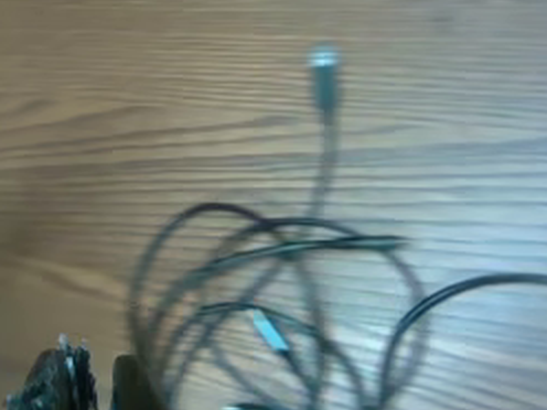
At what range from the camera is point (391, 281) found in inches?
17.37

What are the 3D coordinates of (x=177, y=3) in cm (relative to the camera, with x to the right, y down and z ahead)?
(-6.8, -14.6, 50.7)

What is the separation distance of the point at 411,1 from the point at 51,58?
0.26 m

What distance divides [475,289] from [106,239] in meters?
0.23

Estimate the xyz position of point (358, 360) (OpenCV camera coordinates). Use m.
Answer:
(0.045, 0.087, 0.438)

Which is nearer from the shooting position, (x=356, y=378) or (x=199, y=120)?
(x=356, y=378)

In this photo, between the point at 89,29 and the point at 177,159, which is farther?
the point at 89,29

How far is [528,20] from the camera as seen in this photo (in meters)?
0.45

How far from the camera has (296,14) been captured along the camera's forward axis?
483 mm

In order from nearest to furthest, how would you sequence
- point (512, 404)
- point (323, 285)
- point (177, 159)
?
point (512, 404), point (323, 285), point (177, 159)

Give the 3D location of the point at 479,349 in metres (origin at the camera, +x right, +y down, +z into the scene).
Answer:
(0.105, 0.075, 0.425)

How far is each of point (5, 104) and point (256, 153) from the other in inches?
8.22

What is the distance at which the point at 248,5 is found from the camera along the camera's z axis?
0.49 m

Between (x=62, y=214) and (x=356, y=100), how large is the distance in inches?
8.49

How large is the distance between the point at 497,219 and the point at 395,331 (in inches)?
3.28

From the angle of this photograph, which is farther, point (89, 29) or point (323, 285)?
point (89, 29)

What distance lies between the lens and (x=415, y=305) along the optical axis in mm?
436

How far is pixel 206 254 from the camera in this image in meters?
0.47

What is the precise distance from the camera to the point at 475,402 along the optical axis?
1.382 ft

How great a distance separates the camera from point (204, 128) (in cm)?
48.5

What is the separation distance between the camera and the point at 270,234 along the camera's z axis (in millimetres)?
462

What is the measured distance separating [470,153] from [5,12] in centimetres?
36.4

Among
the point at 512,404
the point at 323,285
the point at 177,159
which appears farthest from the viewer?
the point at 177,159
